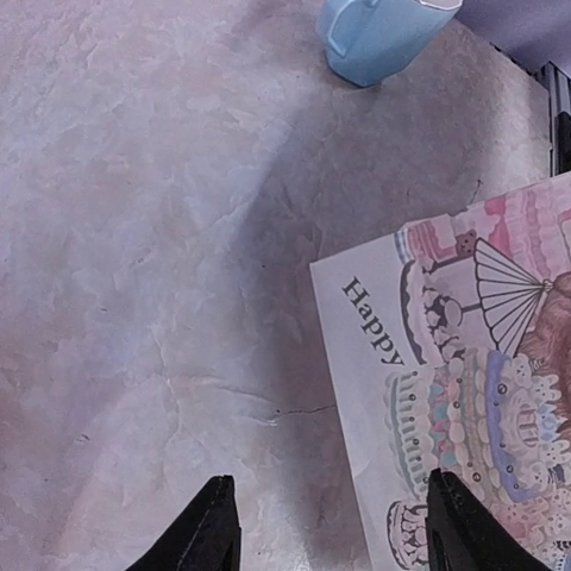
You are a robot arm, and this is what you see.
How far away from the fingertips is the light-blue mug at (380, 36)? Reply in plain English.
Around 11.7 in, I'd say.
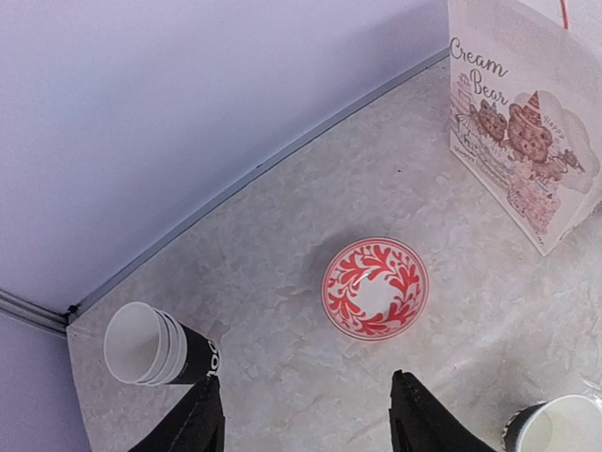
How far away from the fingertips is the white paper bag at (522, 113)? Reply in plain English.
Around 12.2 in, I'd say.
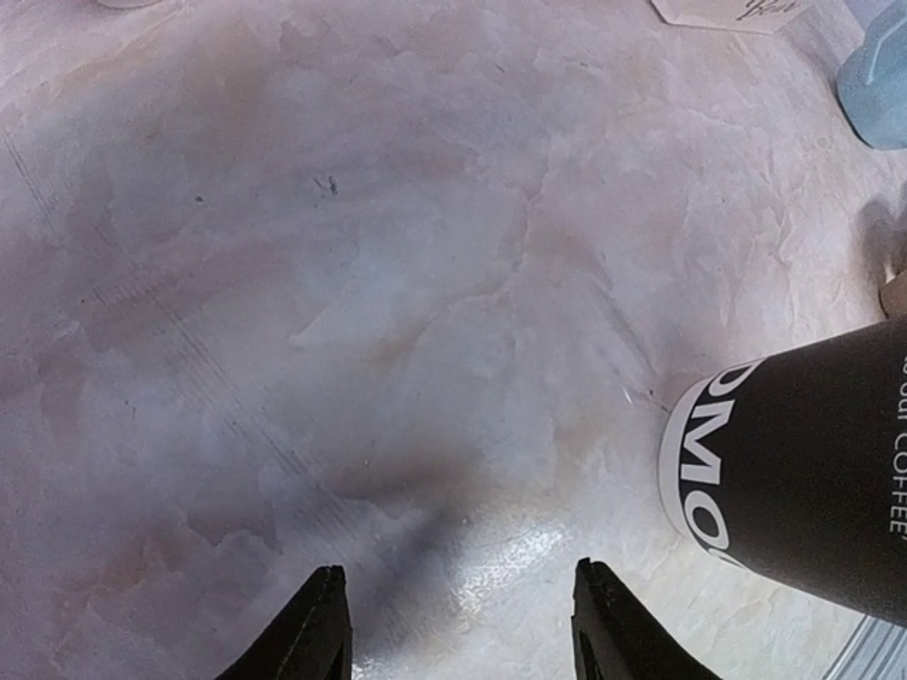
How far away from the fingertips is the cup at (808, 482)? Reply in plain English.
Around 3.0 in, I'd say.
